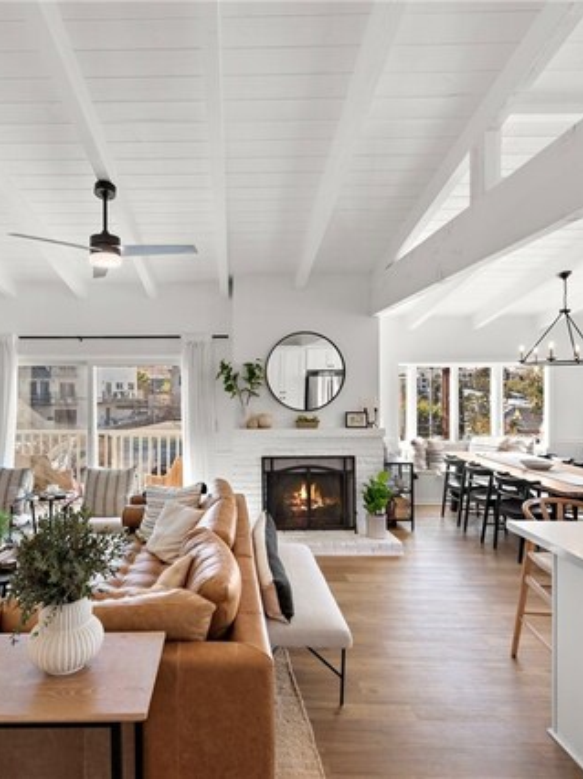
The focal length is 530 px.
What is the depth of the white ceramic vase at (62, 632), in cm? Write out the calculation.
Opposite edges: (66, 603), (66, 676)
Physical size ≈ 21.2 cm
Size in the image = 676 − 603 = 73 px
Distance = focal length × physical size ÷ size in the image = 530 × 21.2 ÷ 73 = 153.9 cm
